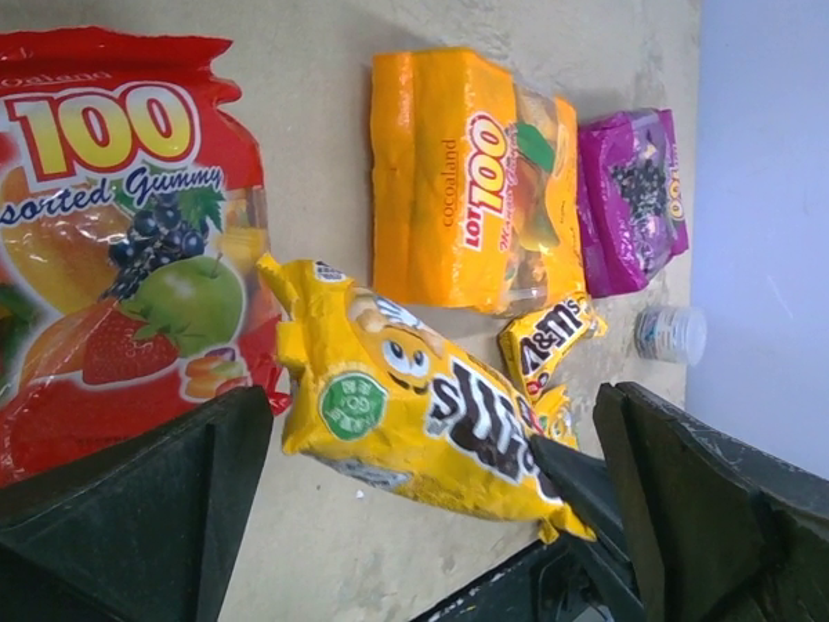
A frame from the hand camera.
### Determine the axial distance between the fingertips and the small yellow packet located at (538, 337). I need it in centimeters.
19.5

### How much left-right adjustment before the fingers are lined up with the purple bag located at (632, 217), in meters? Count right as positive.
0.146

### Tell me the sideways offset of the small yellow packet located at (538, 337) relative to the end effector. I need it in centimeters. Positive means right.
6.1

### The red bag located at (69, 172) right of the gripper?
no

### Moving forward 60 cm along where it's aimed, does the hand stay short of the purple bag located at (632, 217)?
no

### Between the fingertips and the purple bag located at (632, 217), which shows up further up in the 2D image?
the purple bag located at (632, 217)

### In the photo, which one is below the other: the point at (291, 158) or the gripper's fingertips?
the gripper's fingertips

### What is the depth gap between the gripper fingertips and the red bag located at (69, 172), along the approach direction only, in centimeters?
4.6

